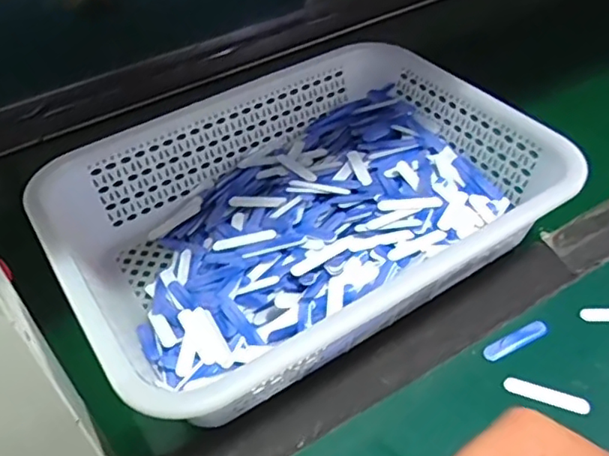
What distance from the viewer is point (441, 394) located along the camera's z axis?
1.260 ft

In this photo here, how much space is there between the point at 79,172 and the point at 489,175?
0.339 metres

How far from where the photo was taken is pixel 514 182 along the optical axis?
0.485 m

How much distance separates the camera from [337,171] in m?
0.511

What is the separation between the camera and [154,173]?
1.666 feet

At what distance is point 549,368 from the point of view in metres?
0.394

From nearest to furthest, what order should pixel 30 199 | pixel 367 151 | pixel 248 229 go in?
pixel 30 199, pixel 248 229, pixel 367 151

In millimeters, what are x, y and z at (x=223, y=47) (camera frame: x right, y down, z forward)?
(-105, -232, 760)

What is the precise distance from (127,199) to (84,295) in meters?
0.152

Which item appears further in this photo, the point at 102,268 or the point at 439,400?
the point at 102,268

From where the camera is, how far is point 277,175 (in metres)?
0.519

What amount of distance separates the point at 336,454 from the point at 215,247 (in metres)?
0.188

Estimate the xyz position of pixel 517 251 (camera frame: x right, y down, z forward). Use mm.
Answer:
(171, 19, 475)

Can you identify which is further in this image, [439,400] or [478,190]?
[478,190]

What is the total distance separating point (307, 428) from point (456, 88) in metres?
0.312

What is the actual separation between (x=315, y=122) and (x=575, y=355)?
0.307 meters

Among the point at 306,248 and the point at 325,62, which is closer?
the point at 306,248

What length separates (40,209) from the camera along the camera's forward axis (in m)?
0.422

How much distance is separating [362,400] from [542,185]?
0.223 metres

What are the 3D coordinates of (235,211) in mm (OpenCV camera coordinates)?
(-59, -14, 499)

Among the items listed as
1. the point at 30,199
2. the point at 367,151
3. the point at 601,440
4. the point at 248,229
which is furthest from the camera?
the point at 367,151

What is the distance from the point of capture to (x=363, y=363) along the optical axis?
0.397 meters

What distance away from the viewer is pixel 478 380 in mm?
391
